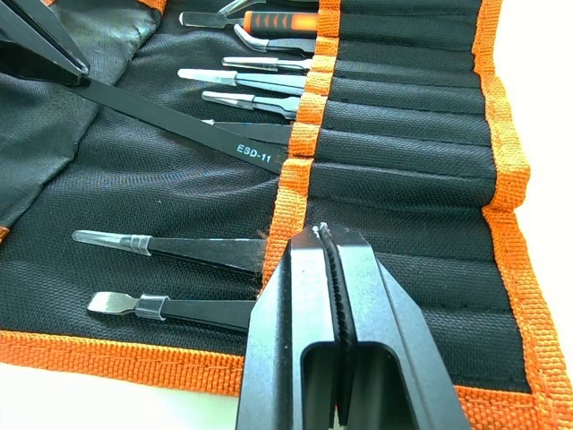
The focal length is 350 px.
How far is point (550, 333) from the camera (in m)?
0.089
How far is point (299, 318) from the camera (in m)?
0.062
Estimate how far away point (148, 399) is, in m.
0.088
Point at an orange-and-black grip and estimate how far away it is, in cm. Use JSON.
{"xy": [269, 24], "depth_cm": 15.6}
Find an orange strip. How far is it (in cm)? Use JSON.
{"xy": [548, 380], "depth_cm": 8.4}
